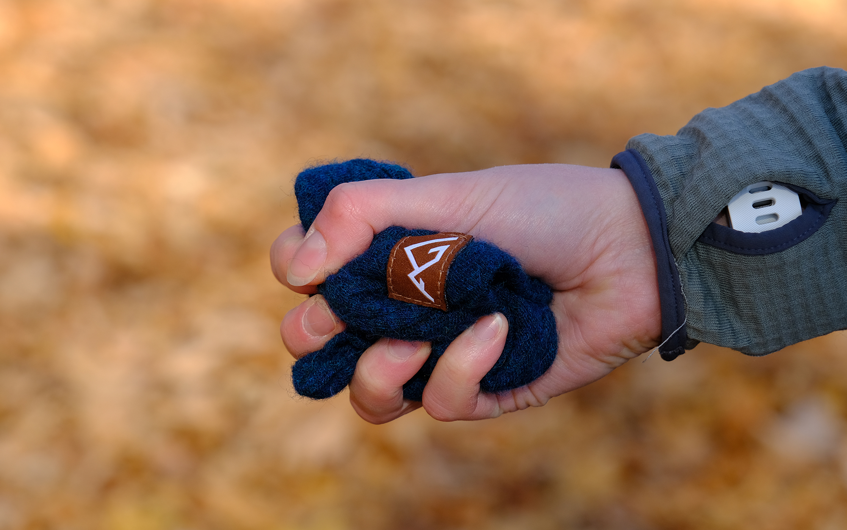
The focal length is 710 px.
(1) What distance is the brown leather label at pixel (422, 267) from the camera at? Roughly is fine. Use a full sentence.
Solution: The camera depth at the brown leather label at pixel (422, 267) is 25 cm.
(2) What distance is the spot at pixel (487, 324) from the camera at? Roughly is fine. Use a full sentence.
Solution: The camera depth at the spot at pixel (487, 324) is 26 cm.
(3) What distance is the sleeve cuff at pixel (662, 254) from the camera at? Roughly is fine. Use a full sentence.
Solution: The camera depth at the sleeve cuff at pixel (662, 254) is 27 cm.
(4) What distance is the spot at pixel (718, 453) from the camera at? Roughly is fine. Use a full sentence.
Solution: The camera depth at the spot at pixel (718, 453) is 38 cm.
(5) What distance is the spot at pixel (683, 147) from the camera at? Roughly is fine. Use a full sentence.
Solution: The camera depth at the spot at pixel (683, 147) is 27 cm.
(6) What distance is the spot at pixel (360, 256) from the camera at? Roughly is fine. Use a full sentence.
Solution: The camera depth at the spot at pixel (360, 256) is 27 cm.
(7) What's the spatial distance between the sleeve cuff at pixel (662, 254) and the brown leather label at pixel (422, 267)? Roughly is fine. Use a full sentence.
Solution: In the real scene, the sleeve cuff at pixel (662, 254) and the brown leather label at pixel (422, 267) are separated by 9 cm, point to point.
(8) how far is the spot at pixel (360, 256) from the spot at pixel (683, 147) in real life
Roughly is fine. Use a full sentence.
Solution: Taking depth into account, the spot at pixel (683, 147) and the spot at pixel (360, 256) are 13 cm apart.
